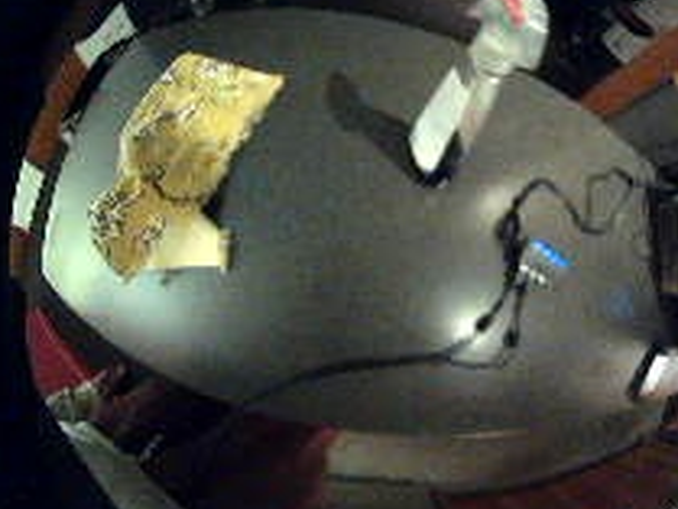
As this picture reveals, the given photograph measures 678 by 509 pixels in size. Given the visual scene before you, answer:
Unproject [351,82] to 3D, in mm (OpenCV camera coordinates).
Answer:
(11, -268, 332)

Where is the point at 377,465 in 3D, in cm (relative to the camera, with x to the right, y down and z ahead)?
(14.1, 102.0, 93.5)

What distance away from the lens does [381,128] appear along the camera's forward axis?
31.9 centimetres

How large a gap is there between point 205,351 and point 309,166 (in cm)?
28.6

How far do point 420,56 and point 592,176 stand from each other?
0.391m

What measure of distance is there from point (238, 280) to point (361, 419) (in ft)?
0.782

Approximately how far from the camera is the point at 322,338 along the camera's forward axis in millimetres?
295

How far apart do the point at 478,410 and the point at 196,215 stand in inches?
18.17

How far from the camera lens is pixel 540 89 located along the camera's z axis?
0.310 meters

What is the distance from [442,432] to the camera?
26.8cm

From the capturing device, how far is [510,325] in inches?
10.87

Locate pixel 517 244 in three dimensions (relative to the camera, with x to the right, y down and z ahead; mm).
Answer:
(237, -12, 274)

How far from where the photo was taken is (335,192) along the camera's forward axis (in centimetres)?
31.3

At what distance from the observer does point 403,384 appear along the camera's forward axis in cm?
28.1

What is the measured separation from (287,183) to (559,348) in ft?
1.547

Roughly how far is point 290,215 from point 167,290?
213 mm

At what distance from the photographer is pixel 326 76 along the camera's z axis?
0.337m

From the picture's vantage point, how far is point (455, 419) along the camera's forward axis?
0.269 meters
